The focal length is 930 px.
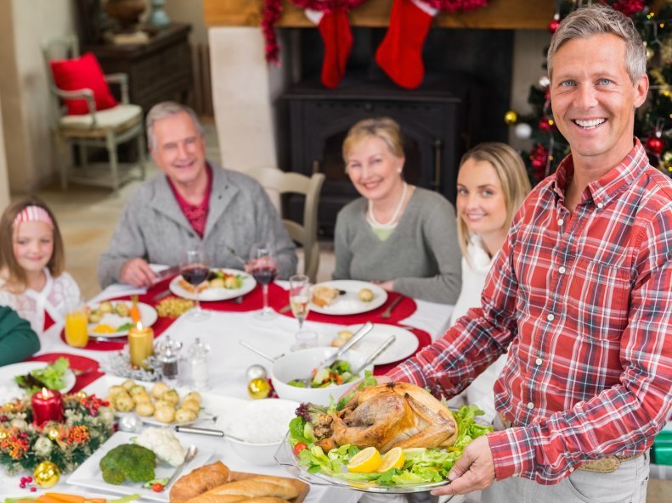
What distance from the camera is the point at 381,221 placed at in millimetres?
3037

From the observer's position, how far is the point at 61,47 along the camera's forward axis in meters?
6.60

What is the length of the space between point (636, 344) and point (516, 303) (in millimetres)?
318

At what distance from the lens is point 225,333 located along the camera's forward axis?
2.48 metres

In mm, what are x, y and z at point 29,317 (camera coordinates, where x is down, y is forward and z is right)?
(201, 2791, -928)

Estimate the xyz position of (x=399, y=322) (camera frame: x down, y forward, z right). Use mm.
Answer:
(195, 2541, 174)

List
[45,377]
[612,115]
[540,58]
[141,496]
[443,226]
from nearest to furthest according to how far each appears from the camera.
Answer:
1. [612,115]
2. [141,496]
3. [45,377]
4. [443,226]
5. [540,58]

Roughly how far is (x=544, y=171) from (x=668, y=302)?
2037 mm

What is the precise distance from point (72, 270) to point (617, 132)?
158 inches

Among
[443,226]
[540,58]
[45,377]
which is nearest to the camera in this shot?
[45,377]

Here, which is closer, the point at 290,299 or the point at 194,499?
the point at 194,499

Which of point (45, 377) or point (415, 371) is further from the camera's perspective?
point (45, 377)

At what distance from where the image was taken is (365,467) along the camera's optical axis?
145cm

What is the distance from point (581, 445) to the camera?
4.63 ft

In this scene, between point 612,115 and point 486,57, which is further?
point 486,57

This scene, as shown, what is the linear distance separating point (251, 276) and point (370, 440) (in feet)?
4.55

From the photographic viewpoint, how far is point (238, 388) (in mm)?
2179

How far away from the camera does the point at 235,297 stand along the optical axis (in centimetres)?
274

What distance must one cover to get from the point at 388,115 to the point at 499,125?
72 centimetres

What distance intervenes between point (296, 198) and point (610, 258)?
3.45 metres

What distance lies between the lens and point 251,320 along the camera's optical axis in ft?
8.44

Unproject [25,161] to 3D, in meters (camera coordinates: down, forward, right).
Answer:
(-0.62, 6.35, -2.13)

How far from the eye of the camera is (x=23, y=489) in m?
1.73
